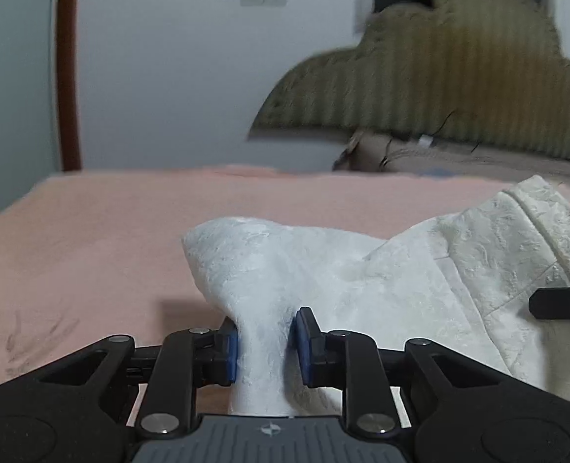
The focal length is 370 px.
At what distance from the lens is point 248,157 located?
143.4 centimetres

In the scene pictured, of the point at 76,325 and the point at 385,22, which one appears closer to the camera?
the point at 76,325

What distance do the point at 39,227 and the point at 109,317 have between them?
0.712ft

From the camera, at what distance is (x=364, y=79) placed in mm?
1323

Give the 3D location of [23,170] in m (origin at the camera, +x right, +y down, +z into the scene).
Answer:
(-0.846, -0.199, 0.963)

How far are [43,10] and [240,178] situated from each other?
1.114 meters

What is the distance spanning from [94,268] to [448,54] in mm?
1527

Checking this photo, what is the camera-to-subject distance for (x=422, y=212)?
530 millimetres

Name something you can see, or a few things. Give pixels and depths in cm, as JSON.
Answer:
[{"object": "pillow", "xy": [422, 156], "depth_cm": 108.3}, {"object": "pink bed cover", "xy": [77, 235], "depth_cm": 37.0}]

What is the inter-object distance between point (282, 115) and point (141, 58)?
60.2cm

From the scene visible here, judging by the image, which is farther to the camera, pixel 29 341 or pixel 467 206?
pixel 467 206

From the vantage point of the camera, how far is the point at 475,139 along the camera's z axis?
4.797 ft

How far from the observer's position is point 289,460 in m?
0.055

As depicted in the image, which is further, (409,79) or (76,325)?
(409,79)

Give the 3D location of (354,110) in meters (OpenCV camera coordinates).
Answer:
(0.275, -0.470, 1.365)

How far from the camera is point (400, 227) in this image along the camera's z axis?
1.530ft

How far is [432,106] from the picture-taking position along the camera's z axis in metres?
1.386

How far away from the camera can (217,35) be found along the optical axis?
1.238 meters
